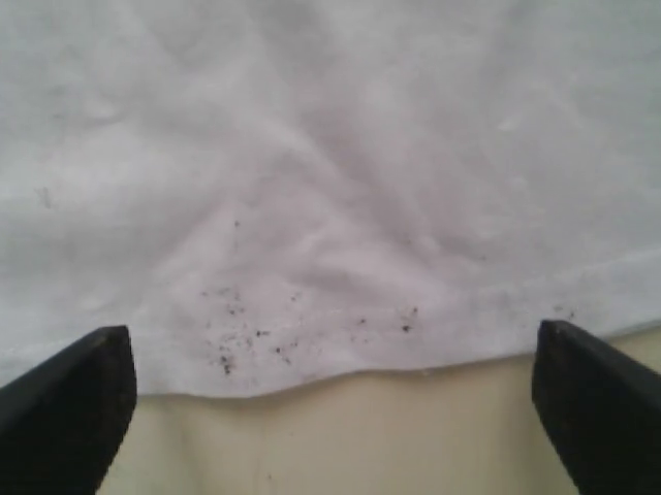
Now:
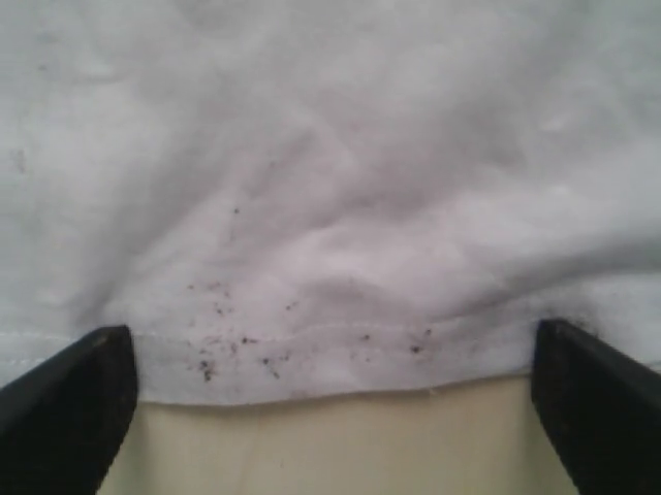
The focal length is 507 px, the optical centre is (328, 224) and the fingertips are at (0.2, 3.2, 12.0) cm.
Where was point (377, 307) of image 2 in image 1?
[369, 294]
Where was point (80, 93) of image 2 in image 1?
[90, 135]
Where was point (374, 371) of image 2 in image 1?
[372, 351]
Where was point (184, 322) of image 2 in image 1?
[202, 324]
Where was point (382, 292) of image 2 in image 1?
[373, 281]
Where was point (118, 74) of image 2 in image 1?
[120, 114]
